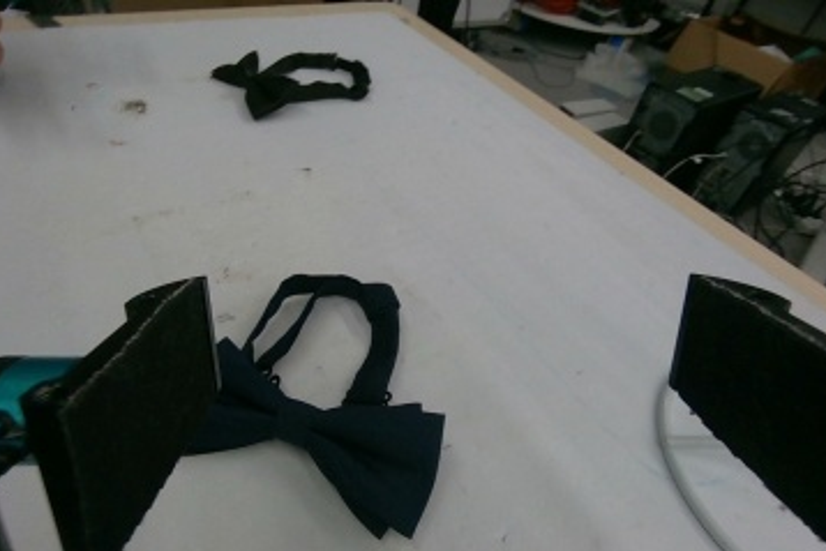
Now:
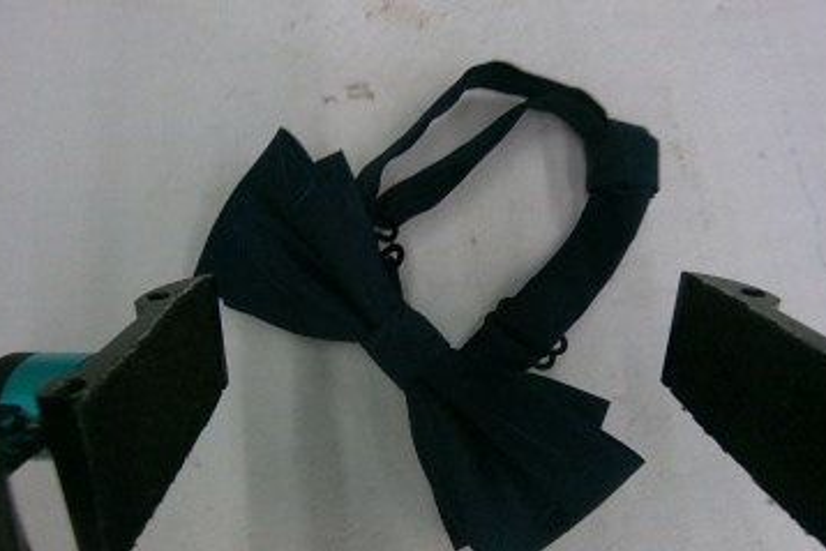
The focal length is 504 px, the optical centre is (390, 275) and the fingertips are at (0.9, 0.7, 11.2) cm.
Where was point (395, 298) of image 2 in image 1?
[281, 395]
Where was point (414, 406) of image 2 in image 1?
[316, 452]
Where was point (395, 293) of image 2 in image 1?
[281, 394]
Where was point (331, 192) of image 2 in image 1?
[230, 357]
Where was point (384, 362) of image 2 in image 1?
[287, 435]
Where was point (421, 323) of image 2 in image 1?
[302, 404]
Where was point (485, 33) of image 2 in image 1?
[285, 271]
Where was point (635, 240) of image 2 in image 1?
[402, 331]
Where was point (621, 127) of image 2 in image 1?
[370, 286]
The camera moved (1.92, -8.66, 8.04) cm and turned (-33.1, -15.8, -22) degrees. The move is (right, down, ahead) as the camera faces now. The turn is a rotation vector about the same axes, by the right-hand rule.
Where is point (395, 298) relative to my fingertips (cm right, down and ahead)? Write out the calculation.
In image 1: (281, 395)
Lens distortion: small
With the camera's turn undone = (281, 395) rotated by (33.1, 15.8, 22) degrees = (441, 76)
Disparity in y = 76 - 298 = -222 px
Pixels from centre = 76 - 275 = -199 px
Depth = (focal length × move down - pixels from centre × move ahead) / disparity = (504 × (-8.66) - (-199) × 8.04) / (-222) = (-4364.64 - (-1599.96)) / (-222) = -2764.68 / (-222) = 12.5 cm
Right of the camera = (x - centre x) × depth / focal length = (395 - 390) × 12.5 / 504 = 0.1 cm
Down from the camera = (y - centre y) × depth / focal length = (298 - 275) × 12.5 / 504 = 0.6 cm
Offset = (right, down, depth) - fingertips = (0.1, 0.6, 12.5) - (0.9, 0.7, 11.2) = (-0.8, -0.1, 1.3) cm
If I closed now, would that point be between the fingertips? maybe
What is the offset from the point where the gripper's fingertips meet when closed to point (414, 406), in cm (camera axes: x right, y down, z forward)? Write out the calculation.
In image 1: (316, 452)
Lens distortion: small
With the camera's turn undone = (316, 452) rotated by (33.1, 15.8, 22) degrees = (454, 144)
Disparity in y = 144 - 406 = -262 px
Pixels from centre = 144 - 275 = -131 px
Depth = (focal length × move down - pixels from centre × move ahead) / disparity = (504 × (-8.66) - (-131) × 8.04) / (-262) = (-4364.64 - (-1053.24)) / (-262) = -3311.4 / (-262) = 12.6 cm
Right of the camera = (x - centre x) × depth / focal length = (414 - 390) × 12.6 / 504 = 0.6 cm
Down from the camera = (y - centre y) × depth / focal length = (406 - 275) × 12.6 / 504 = 3.3 cm
Offset = (right, down, depth) - fingertips = (0.6, 3.3, 12.6) - (0.9, 0.7, 11.2) = (-0.3, 2.6, 1.4) cm
If I closed now, would that point be between the fingertips? no
